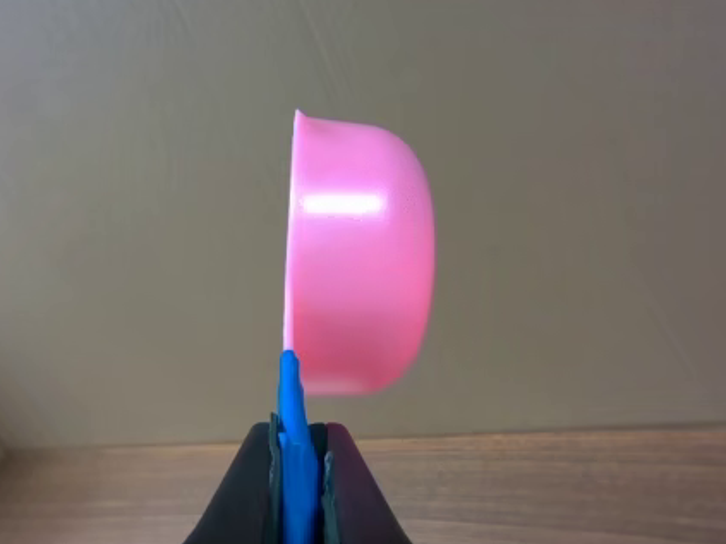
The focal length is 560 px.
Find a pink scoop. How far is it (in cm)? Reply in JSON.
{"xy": [359, 270], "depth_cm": 11.6}
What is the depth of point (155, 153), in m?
0.50
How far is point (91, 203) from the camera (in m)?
0.57
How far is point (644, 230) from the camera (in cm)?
38.4
